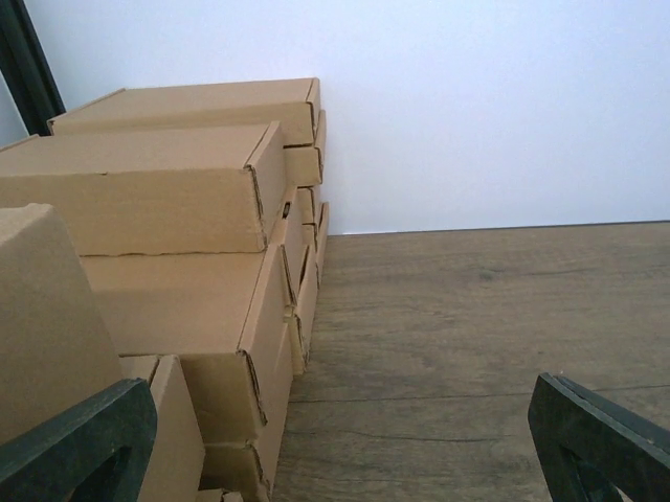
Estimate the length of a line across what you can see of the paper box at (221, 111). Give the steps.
Physical size ≈ 20.5 cm
Edges: (70, 111), (318, 111)
Size in pixels = 318 − 70 = 248 px
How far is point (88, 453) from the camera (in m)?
0.07
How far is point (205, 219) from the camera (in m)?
0.23
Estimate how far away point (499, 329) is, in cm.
32.2
